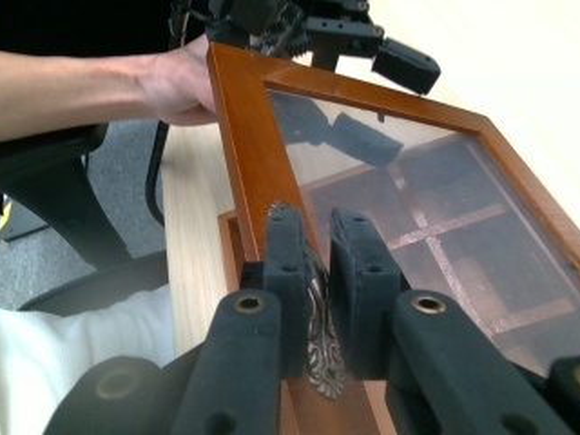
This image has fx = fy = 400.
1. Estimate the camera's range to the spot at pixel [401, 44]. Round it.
25 centimetres
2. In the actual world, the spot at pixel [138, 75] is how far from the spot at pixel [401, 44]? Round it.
19 centimetres
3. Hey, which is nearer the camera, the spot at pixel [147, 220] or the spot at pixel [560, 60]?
the spot at pixel [560, 60]
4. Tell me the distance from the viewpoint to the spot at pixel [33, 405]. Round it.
31 centimetres
